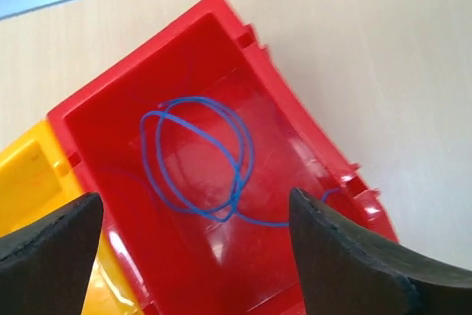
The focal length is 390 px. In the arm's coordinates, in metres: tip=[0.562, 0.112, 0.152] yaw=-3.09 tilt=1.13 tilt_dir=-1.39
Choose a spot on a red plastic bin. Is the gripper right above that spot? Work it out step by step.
Red plastic bin: pixel (216, 285)
Going straight down, the gripper lands at: (248, 218)
Offset right in the image: about -0.022 m
Offset up in the image: about -0.042 m
Image right, in the arm's axes = (cos(yaw), sin(yaw)) = (cos(-3.09), sin(-3.09)) = (-0.999, -0.052)
Image up, in the arm's axes = (-sin(yaw), cos(yaw)) = (0.052, -0.999)
Move = offset right * image right + offset up * image up = -0.022 * (-0.999, -0.052) + (-0.042) * (0.052, -0.999) = (0.020, 0.043) m
Target = tip + move = (0.562, 0.112) + (0.020, 0.043) = (0.582, 0.155) m
Distance to move = sqrt(0.020^2 + 0.043^2) = 0.047 m
Lined up (within 0.02 m)? 0.047 >= 0.02, so no
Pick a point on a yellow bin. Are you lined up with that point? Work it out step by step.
Yellow bin: pixel (29, 180)
Going straight down, the gripper lands at: (248, 218)
Offset right in the image: about -0.131 m
Offset up in the image: about 0.024 m
Image right, in the arm's axes = (cos(yaw), sin(yaw)) = (cos(-3.09), sin(-3.09)) = (-0.999, -0.052)
Image up, in the arm's axes = (-sin(yaw), cos(yaw)) = (0.052, -0.999)
Move = offset right * image right + offset up * image up = -0.131 * (-0.999, -0.052) + 0.024 * (0.052, -0.999) = (0.132, -0.017) m
Target = tip + move = (0.562, 0.112) + (0.132, -0.017) = (0.694, 0.095) m
Distance to move = sqrt(0.132^2 + (-0.017)^2) = 0.133 m
Lined up (within 0.02 m)? 0.133 >= 0.02, so no
